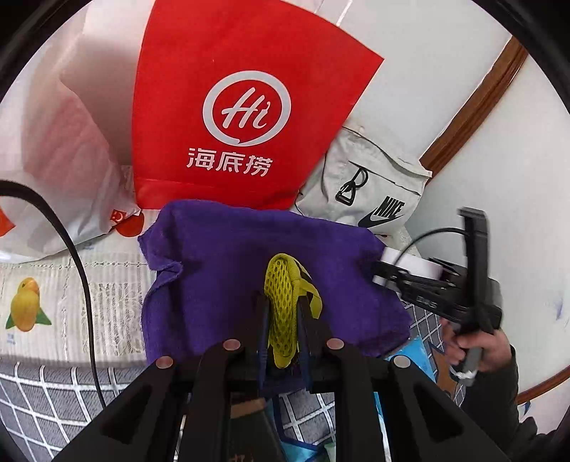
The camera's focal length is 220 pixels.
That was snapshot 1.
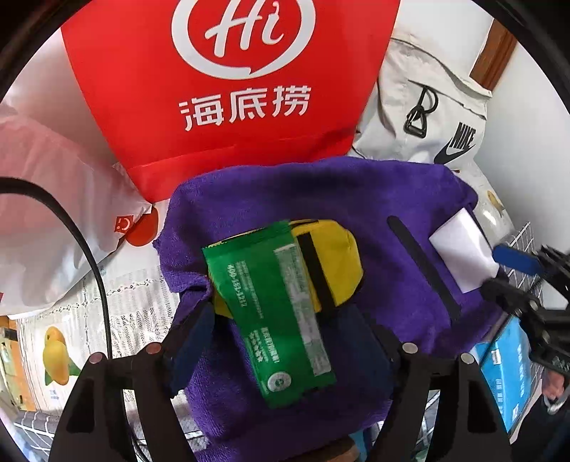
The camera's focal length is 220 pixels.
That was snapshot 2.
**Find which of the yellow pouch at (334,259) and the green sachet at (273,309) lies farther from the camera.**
The yellow pouch.

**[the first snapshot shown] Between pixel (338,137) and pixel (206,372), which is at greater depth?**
Pixel (338,137).

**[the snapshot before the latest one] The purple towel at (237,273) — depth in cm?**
25.6cm.

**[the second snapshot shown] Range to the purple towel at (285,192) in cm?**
19.1cm.

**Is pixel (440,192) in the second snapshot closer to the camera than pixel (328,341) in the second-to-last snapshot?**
No.

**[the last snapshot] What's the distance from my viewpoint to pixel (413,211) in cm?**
21.9cm.

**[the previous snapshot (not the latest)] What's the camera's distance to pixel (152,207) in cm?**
25.2cm.

